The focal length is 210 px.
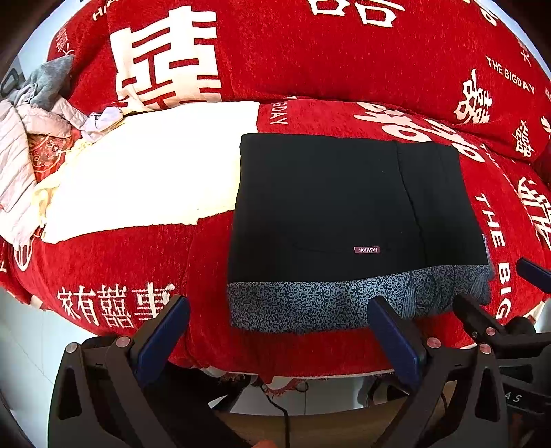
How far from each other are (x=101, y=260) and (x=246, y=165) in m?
0.24

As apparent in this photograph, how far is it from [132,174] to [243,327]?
1.062ft

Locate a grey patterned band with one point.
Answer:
[309,303]

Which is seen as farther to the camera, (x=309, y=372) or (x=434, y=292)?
(x=309, y=372)

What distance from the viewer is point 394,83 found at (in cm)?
34.7

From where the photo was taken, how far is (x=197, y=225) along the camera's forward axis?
25.4 centimetres

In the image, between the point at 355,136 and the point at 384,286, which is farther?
the point at 355,136

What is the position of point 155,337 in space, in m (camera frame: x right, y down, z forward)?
(-0.051, 0.043, 0.071)

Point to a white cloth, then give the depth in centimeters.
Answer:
(144,172), 30.0 centimeters

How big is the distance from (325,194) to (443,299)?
0.468 feet

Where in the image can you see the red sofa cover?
[344, 52]

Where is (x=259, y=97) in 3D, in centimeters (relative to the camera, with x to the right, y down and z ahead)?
(-4.3, -32.4, 42.8)

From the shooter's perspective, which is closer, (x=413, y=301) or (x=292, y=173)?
(x=413, y=301)

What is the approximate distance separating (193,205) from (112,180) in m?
0.20

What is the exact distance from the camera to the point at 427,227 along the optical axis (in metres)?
0.16

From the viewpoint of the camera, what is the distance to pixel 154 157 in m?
0.32

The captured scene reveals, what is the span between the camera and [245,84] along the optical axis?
1.329 feet

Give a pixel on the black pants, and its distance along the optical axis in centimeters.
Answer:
[328, 206], 17.5 centimeters

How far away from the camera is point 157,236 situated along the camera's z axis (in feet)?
0.80

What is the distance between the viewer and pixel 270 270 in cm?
15.7

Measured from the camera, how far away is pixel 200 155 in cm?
31.6
